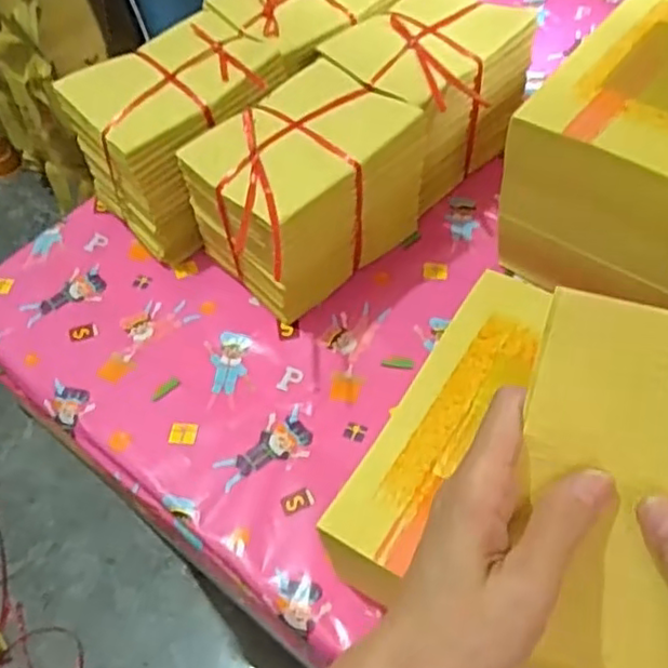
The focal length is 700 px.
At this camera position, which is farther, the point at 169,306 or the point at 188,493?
the point at 169,306

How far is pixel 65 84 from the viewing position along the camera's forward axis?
58.9 cm

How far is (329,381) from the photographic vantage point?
1.855ft

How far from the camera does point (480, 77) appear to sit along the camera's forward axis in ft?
1.978

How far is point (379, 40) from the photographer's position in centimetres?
61.7

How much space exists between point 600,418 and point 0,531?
1287mm

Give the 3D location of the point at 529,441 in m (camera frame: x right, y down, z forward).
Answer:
(0.078, 0.043, 0.282)

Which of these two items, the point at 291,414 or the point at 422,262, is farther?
the point at 422,262

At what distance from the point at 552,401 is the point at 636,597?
0.091 metres

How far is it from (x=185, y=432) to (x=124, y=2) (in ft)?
3.241

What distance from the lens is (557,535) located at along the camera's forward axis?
10.52 inches

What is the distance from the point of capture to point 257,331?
59.8 centimetres

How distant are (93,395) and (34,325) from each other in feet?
0.326

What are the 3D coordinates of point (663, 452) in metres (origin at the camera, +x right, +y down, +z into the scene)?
(0.123, 0.044, 0.264)

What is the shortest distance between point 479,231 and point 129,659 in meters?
0.938

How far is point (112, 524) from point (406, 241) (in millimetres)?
918

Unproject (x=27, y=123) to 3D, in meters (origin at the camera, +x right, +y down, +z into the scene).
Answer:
(-0.663, -0.455, 1.524)

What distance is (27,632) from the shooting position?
1.199m

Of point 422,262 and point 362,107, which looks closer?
point 362,107

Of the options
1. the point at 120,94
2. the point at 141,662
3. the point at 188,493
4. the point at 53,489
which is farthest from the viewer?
the point at 53,489

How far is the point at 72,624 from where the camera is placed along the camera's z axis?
1.206m

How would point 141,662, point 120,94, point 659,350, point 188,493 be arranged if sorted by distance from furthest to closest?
point 141,662 > point 120,94 > point 188,493 > point 659,350

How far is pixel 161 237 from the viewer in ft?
2.034
